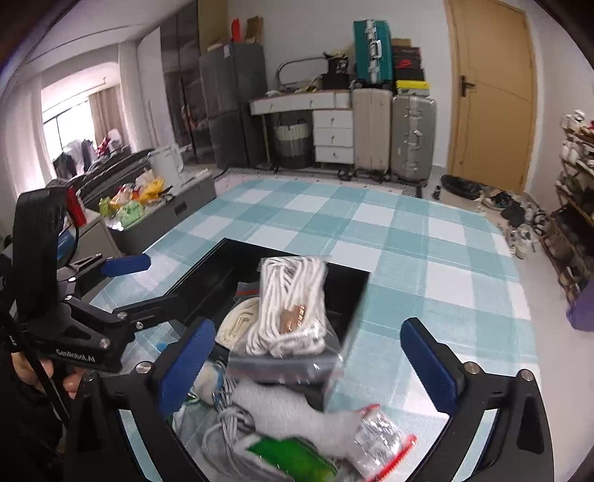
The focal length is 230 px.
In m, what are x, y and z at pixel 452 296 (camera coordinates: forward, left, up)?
(0.257, -0.192, -0.053)

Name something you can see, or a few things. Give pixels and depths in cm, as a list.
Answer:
- red seal (382, 445): 12.2 cm

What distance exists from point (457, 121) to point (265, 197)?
6.768 ft

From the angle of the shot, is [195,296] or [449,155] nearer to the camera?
[195,296]

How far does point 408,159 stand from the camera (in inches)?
59.77

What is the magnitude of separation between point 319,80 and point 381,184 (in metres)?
1.04

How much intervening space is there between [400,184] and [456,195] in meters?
0.78

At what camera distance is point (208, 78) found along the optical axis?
1652 millimetres

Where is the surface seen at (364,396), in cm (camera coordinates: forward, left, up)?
(17.8, -5.2, -12.9)

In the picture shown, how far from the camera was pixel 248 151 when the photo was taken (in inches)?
81.68

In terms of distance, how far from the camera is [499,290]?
0.25 meters

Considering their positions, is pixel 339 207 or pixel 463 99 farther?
pixel 463 99

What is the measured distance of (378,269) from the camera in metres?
0.31

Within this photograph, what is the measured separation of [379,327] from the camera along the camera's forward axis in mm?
236

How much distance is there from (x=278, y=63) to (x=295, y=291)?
2572 millimetres

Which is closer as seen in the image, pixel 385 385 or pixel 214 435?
pixel 214 435

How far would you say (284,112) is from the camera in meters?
2.07

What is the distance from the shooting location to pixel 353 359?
0.21m
